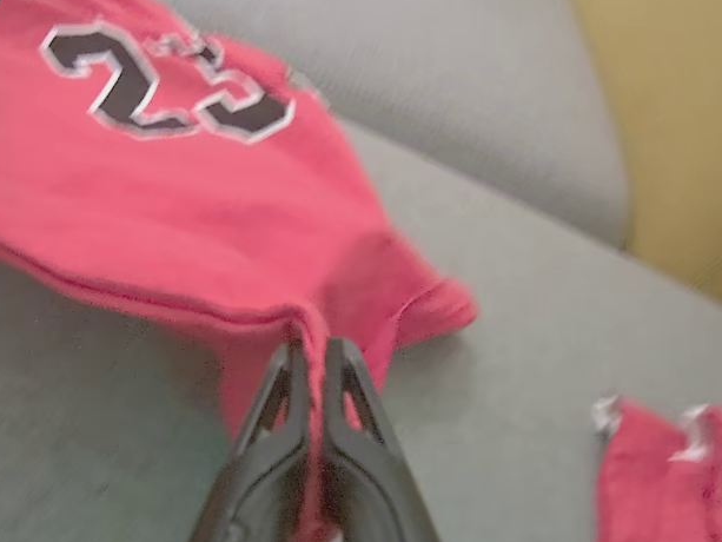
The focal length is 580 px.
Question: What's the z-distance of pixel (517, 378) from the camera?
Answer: 0.244 meters

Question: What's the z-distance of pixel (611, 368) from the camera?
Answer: 0.282 meters

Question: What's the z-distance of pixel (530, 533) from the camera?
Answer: 0.193 meters

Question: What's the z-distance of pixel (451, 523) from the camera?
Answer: 0.182 meters

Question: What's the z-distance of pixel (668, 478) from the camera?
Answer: 0.224 meters

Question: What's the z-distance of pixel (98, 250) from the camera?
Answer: 0.151 meters

